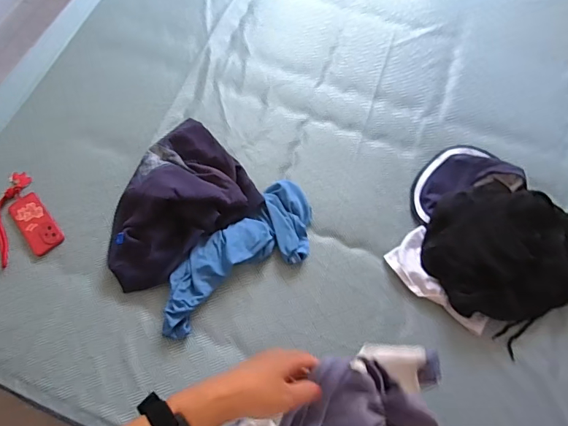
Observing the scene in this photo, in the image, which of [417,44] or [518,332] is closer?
[518,332]

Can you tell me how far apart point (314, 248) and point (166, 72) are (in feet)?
2.21

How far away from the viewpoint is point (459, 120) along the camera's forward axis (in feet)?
4.16

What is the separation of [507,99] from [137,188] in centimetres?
107.9

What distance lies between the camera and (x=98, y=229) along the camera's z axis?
992 millimetres

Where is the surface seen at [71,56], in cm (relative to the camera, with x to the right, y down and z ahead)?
(-64.7, -47.5, 112.5)

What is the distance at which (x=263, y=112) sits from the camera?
117.4cm

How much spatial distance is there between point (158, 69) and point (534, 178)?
1101mm

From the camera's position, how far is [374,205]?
1.13 meters

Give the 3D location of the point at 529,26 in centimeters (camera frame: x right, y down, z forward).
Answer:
(76.1, -59.8, 140.2)

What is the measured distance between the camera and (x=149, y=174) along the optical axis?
982mm

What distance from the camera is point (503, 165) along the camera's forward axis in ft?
3.91

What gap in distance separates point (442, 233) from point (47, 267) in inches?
37.45

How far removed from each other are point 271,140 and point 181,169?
0.29 metres

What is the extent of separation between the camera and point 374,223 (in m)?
1.11

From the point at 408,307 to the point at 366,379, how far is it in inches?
21.32

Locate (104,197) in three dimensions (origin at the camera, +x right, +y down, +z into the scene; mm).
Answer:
(-475, -40, 1020)

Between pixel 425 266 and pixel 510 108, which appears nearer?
pixel 425 266

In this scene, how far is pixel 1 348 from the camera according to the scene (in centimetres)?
86.0

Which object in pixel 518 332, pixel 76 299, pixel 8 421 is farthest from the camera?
pixel 8 421

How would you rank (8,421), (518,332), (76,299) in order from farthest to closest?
1. (8,421)
2. (518,332)
3. (76,299)

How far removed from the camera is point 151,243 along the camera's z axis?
94.4cm

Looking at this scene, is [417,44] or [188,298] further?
[417,44]
